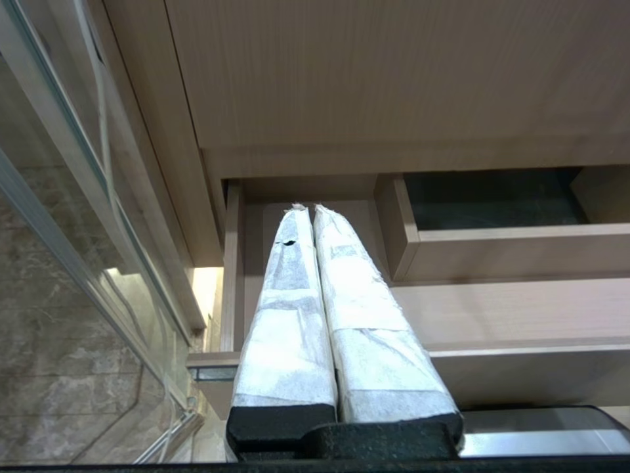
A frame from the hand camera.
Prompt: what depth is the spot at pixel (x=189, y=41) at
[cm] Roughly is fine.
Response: 44

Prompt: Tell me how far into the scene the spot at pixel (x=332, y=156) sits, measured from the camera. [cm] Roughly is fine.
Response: 60

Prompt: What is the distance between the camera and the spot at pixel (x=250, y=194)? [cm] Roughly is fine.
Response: 81

